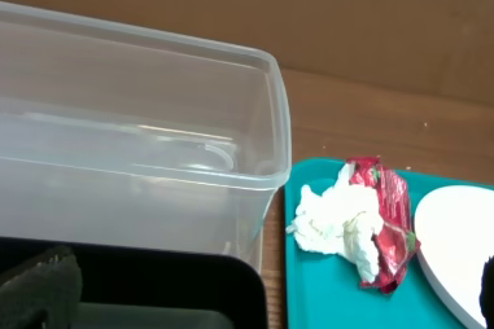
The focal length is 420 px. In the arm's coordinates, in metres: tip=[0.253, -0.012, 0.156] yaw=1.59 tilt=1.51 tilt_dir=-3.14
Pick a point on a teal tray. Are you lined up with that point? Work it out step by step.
Teal tray: pixel (346, 320)
Spot straight below the gripper: below the picture
Gap right in the picture ≈ 0.084 m
Gap up in the picture ≈ 0.111 m
Picture right, in the arm's axes = (cos(yaw), sin(yaw)) = (cos(1.59), sin(1.59)) = (-0.019, 1.000)
Picture up, in the arm's axes = (-sin(yaw), cos(yaw)) = (-1.000, -0.019)
Move = gap right × picture right + gap up × picture up = 0.084 × (-0.019, 1.000) + 0.111 × (-1.000, -0.019) = (-0.113, 0.082) m
Target = tip + move = (0.253, -0.012) + (-0.113, 0.082) = (0.140, 0.070) m
Length of the move = √((-0.113)² + 0.082²) = 0.140 m
Lined up (within 0.02 m)? 0.140 ≥ 0.02, so no
